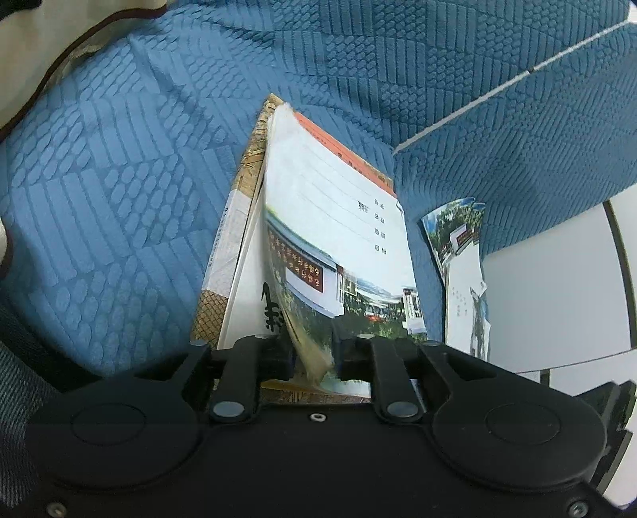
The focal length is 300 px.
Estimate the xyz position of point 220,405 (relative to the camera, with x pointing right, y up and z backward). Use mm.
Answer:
(-23, -35, -62)

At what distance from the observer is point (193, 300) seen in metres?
0.17

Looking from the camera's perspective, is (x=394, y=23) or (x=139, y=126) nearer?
(x=139, y=126)

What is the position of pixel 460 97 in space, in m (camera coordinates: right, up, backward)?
(0.193, 0.211, -0.334)

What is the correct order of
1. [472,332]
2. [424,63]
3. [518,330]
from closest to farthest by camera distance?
[424,63], [472,332], [518,330]

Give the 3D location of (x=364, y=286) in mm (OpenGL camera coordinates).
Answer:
(35, -25, -228)

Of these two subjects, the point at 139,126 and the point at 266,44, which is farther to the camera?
the point at 266,44

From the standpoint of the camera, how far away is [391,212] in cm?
29.7

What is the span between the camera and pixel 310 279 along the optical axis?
187mm

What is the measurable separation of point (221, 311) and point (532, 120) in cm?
42.9

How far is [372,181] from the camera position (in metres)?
0.29

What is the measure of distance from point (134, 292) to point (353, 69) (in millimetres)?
354

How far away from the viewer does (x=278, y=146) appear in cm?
20.4

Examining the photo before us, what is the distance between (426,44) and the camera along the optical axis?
293 mm

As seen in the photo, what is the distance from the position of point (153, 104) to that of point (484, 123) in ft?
1.21

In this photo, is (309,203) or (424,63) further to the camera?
(424,63)

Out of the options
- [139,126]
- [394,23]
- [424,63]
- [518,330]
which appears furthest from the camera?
[518,330]

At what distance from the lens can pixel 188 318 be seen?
6.67 inches

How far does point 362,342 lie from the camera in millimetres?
105

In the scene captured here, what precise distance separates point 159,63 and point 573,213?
713 mm

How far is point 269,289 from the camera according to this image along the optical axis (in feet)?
0.65

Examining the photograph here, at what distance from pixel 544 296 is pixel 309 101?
0.64m

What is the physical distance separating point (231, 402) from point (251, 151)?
212 millimetres
